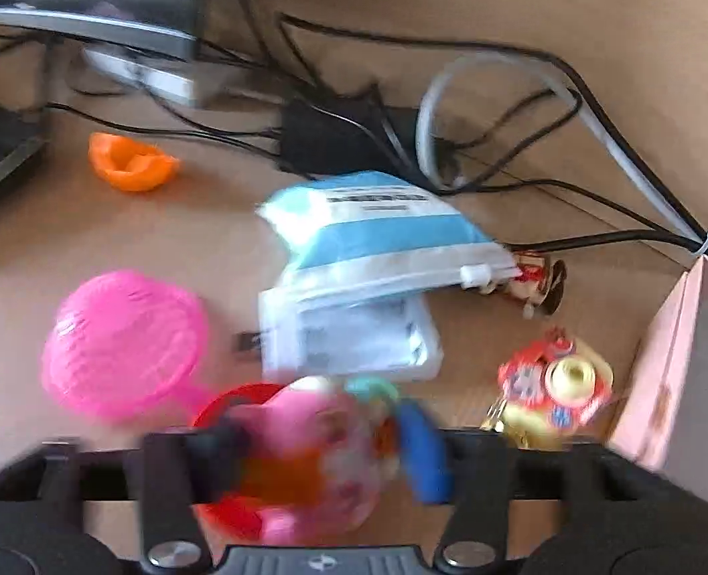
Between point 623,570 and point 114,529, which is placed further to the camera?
point 114,529

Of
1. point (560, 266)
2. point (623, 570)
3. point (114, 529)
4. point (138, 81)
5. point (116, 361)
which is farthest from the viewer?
point (138, 81)

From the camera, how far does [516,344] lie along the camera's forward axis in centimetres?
24.9

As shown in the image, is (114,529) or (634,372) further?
(634,372)

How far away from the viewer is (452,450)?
0.316 ft

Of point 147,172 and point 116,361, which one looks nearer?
point 116,361

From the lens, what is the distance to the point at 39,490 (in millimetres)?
67

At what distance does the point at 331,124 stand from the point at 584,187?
0.185 meters

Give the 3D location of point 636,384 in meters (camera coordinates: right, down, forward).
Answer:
(0.136, 0.046, 0.210)

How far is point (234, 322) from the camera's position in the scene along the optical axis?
0.245m

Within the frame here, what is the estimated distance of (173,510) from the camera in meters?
0.065

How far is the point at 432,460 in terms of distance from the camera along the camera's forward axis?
0.097 metres

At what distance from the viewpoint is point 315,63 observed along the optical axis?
1.309ft

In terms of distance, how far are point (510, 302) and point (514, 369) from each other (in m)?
0.060

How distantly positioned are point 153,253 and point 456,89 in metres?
0.243

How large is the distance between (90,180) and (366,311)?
23.0 cm

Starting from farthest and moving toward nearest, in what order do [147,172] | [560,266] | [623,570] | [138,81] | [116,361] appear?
[138,81] > [147,172] > [560,266] > [116,361] > [623,570]

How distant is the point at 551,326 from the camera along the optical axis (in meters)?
0.259

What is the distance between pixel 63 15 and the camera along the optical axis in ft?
1.013

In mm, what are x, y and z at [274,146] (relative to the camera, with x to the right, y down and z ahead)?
(-58, -104, 358)

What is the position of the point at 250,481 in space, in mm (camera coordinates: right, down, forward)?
(-25, 47, 113)

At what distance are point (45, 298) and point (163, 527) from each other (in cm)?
23.6

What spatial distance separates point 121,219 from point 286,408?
230mm
